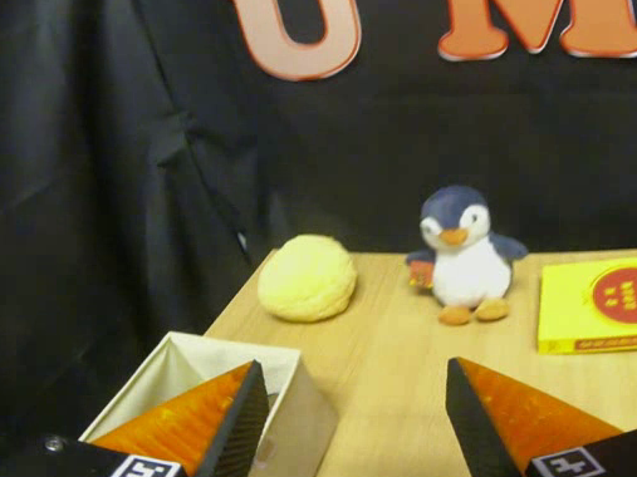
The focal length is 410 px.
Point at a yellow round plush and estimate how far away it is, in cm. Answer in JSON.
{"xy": [305, 278], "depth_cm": 63.0}
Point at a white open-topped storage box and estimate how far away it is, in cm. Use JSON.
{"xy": [288, 448], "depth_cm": 33.9}
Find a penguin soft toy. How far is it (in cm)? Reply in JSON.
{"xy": [462, 252], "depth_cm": 57.8}
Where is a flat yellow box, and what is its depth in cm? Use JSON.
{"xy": [626, 303], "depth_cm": 47.5}
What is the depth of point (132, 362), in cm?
77.3
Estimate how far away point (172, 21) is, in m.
0.854
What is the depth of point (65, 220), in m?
0.679
